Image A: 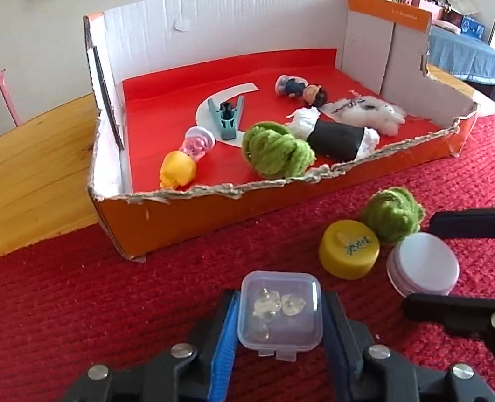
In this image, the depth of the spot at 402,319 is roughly 110 mm.
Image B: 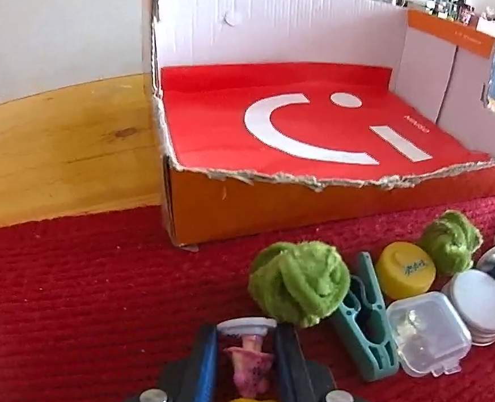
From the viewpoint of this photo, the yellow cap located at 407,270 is 147 mm away.
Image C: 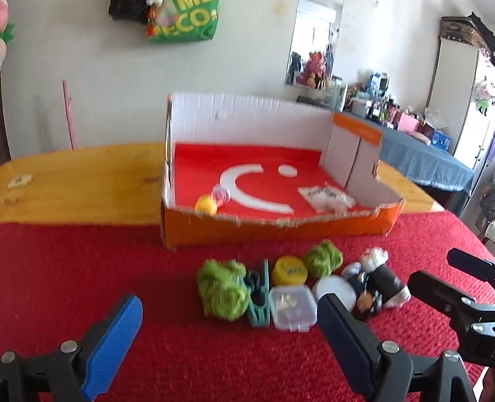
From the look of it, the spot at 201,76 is 1172 mm from the camera.
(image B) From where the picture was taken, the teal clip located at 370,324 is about 127 mm away.
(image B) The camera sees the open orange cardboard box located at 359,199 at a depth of 165 mm.
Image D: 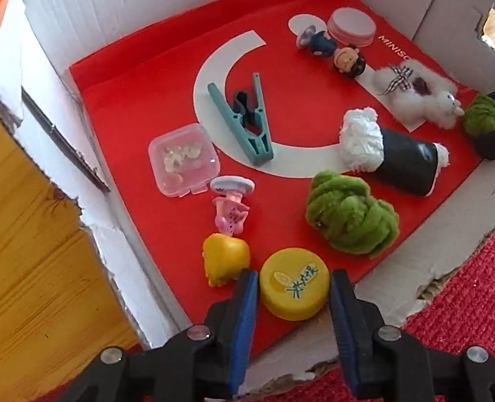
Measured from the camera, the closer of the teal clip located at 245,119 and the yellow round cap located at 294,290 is the yellow round cap.
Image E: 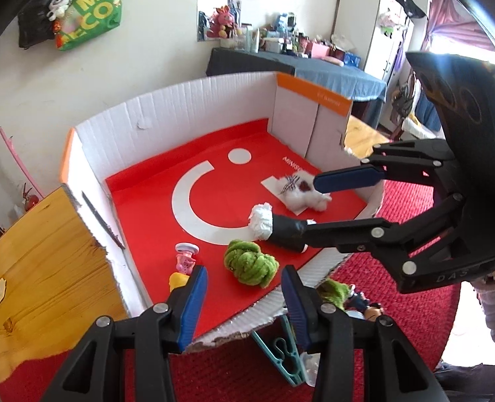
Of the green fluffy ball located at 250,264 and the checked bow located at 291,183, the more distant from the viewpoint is the checked bow.
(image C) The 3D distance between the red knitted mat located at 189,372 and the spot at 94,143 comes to 1417 mm.
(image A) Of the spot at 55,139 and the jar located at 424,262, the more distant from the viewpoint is the spot at 55,139.
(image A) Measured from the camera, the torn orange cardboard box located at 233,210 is 139 mm away.
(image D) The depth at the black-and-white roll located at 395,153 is 138 mm.
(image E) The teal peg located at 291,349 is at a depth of 122 mm.
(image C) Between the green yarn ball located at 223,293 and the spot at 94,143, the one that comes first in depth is the green yarn ball located at 223,293.
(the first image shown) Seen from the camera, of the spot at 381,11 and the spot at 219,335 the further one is the spot at 381,11.
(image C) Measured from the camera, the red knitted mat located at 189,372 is 119 mm away.
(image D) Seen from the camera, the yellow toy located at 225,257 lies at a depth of 122 mm.
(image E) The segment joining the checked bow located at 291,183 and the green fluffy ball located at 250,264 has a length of 114 mm.
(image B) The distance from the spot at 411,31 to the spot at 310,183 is 303 mm.
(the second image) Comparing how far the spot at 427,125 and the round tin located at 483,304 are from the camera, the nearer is the round tin located at 483,304.
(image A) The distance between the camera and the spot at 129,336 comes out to 111 mm.
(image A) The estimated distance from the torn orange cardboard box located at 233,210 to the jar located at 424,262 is 99 mm.
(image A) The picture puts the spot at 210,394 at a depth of 63 mm.
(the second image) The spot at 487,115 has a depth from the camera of 251 mm.
